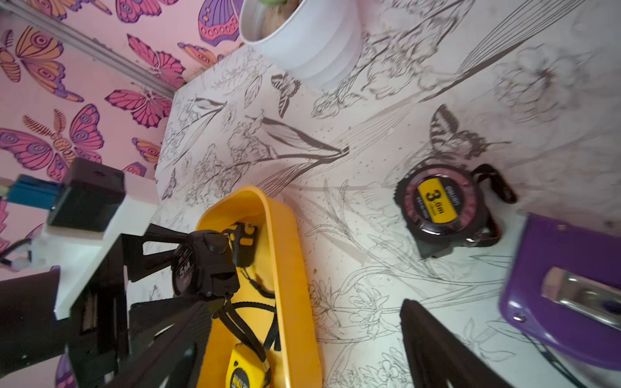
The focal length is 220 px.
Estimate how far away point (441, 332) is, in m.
0.074
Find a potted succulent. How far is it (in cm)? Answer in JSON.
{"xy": [307, 34], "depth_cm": 21.6}
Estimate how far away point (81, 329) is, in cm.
13.9
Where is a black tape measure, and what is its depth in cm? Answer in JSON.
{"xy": [438, 194], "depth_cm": 16.7}
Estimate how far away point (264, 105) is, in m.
0.397
